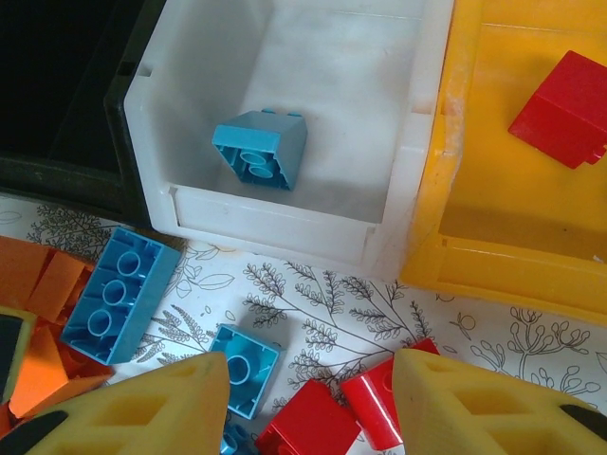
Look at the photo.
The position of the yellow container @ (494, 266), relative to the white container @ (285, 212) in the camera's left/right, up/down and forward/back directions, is 8.4 centimeters right, 2.2 centimeters down and 1.7 centimeters back.
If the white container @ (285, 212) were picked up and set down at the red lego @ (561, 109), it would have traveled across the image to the right.
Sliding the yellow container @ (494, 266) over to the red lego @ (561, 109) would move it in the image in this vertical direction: up.
